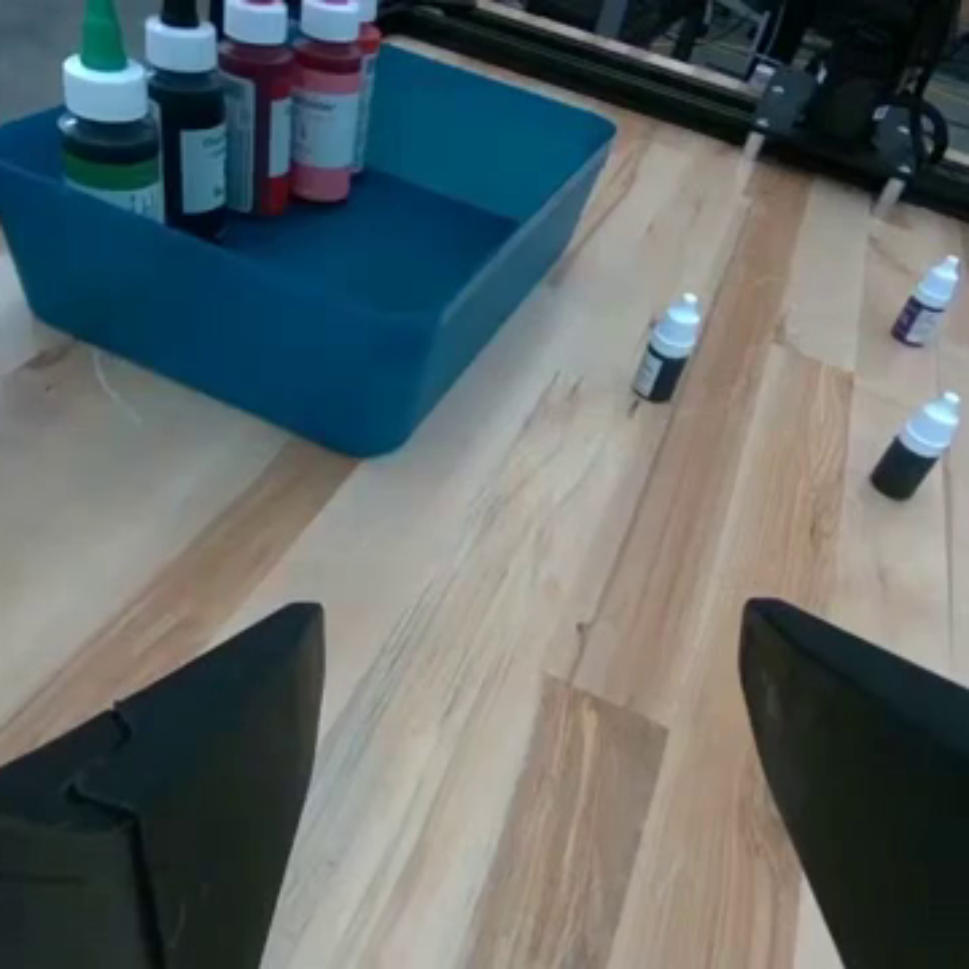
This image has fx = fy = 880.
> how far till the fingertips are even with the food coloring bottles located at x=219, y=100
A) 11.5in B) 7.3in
A
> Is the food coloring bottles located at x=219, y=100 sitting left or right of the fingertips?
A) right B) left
B
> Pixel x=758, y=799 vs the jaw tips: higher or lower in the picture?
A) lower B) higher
A
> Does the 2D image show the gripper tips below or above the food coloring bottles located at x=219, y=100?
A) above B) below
B
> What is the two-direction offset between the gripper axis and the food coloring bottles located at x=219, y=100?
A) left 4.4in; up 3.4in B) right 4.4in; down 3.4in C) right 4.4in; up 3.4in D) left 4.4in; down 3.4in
A
